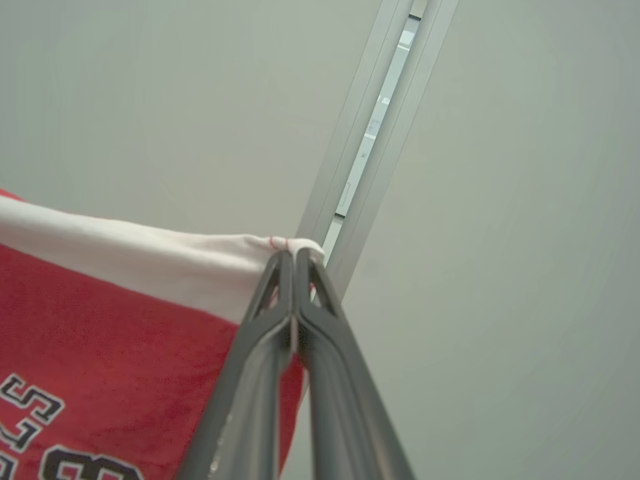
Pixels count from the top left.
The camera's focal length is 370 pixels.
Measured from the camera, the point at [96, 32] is 46.3 cm away.
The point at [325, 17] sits 46.1 cm from the camera.
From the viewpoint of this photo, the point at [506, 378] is 47.9 cm away.
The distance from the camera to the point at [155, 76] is 46.6 cm.
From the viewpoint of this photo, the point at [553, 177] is 46.4 cm away.
